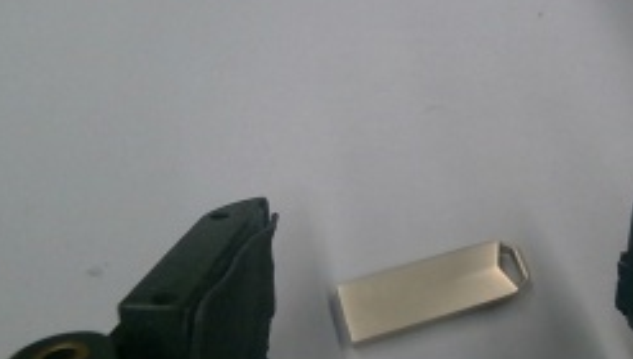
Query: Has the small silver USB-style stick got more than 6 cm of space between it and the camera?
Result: yes
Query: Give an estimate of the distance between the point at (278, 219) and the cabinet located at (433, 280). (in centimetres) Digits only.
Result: cabinet not found
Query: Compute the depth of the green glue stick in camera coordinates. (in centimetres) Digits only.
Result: not visible
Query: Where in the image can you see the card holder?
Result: no card holder visible
